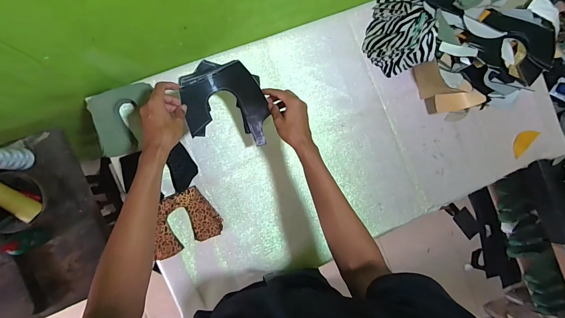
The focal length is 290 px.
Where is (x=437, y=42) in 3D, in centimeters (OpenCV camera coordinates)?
(37.6, -28.2, 70.5)

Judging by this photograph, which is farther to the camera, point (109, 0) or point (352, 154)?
point (352, 154)

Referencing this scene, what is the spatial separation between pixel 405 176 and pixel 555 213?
675mm

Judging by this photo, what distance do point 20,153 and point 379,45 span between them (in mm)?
863

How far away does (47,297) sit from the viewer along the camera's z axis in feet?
2.149

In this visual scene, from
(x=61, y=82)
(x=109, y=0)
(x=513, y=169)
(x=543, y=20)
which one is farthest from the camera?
(x=513, y=169)

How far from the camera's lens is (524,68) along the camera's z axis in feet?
2.349

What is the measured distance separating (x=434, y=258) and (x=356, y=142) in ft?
3.820

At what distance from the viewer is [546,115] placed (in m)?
0.847

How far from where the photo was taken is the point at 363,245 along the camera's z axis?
473 millimetres

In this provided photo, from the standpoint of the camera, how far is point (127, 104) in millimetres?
676

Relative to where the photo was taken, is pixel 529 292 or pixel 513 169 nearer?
pixel 513 169

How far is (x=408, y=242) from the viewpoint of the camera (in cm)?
157.4

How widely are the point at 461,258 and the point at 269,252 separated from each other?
54.69 inches

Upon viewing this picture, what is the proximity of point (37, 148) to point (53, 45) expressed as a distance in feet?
1.064

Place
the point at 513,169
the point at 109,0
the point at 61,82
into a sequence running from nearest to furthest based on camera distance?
the point at 109,0 → the point at 61,82 → the point at 513,169

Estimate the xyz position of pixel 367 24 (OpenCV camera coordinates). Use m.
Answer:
(0.229, -0.363, 0.789)

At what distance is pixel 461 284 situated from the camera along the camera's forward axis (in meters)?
1.576

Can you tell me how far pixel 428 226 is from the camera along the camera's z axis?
1.578 m

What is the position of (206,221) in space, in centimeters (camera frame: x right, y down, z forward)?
(-17.9, 14.8, 69.1)

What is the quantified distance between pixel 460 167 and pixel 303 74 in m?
0.524

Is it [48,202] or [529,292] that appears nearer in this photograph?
[48,202]

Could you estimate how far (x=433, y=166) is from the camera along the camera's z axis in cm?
82.6
